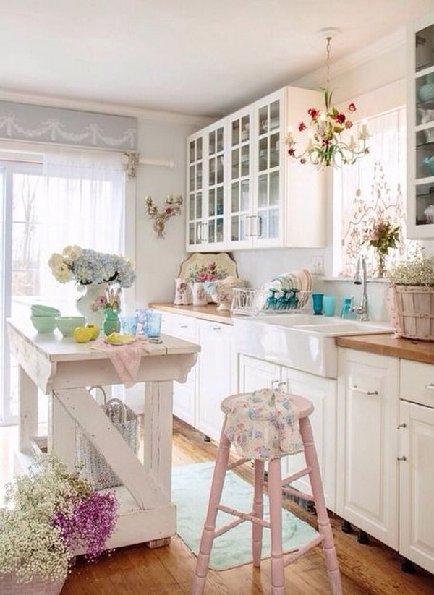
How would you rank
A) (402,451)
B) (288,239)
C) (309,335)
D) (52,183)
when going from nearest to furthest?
(402,451) < (309,335) < (288,239) < (52,183)

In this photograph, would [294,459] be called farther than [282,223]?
No

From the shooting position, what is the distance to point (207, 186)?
4508mm

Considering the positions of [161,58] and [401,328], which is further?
[161,58]

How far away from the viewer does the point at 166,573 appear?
87.8 inches

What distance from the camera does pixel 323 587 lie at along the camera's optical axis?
2.13m

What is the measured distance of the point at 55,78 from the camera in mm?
3889

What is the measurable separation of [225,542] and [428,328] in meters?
1.27

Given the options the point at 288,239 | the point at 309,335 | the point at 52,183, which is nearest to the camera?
the point at 309,335

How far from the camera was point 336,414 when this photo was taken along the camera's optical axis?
2.55 metres

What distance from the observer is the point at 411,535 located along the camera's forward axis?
7.04 ft

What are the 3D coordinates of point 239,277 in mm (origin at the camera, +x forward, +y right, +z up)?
(4586, 184, 157)

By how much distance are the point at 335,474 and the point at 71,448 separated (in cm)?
116

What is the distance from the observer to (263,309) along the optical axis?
3545 mm

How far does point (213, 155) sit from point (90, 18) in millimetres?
1622

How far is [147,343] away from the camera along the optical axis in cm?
239

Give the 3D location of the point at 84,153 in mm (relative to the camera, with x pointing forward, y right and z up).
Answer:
(4445, -1031, 1125)

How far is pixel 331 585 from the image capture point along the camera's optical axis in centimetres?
202

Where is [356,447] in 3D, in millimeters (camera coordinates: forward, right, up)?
(2434, 599, -644)

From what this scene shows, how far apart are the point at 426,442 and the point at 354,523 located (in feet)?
1.97

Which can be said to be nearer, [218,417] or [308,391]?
[308,391]

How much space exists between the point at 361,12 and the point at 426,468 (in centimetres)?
216

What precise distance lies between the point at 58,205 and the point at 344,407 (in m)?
2.81
